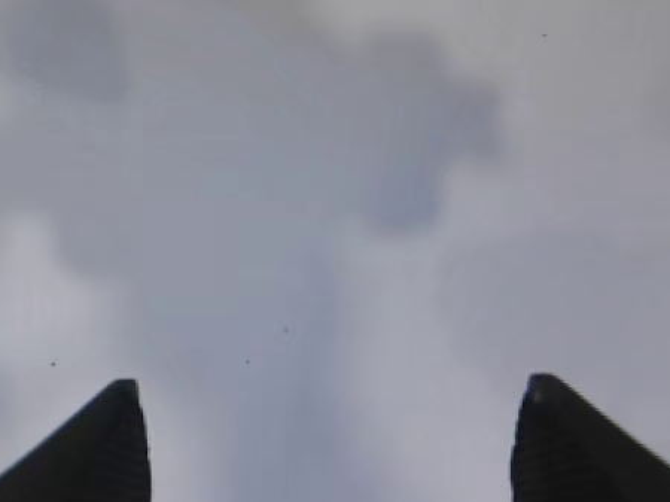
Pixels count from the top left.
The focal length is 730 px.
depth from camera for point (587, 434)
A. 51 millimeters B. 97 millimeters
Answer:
B
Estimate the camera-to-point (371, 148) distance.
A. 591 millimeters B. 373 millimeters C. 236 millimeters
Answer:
C
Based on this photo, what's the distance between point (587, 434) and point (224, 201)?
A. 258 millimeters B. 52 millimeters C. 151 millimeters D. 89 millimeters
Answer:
C
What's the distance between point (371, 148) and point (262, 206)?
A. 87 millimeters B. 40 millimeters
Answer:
B
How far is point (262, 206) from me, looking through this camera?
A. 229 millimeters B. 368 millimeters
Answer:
A
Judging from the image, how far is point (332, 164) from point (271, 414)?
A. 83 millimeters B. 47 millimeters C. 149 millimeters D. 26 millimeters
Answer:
A
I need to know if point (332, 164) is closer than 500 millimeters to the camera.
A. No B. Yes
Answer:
B
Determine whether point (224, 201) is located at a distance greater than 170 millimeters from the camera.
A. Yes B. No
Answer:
A
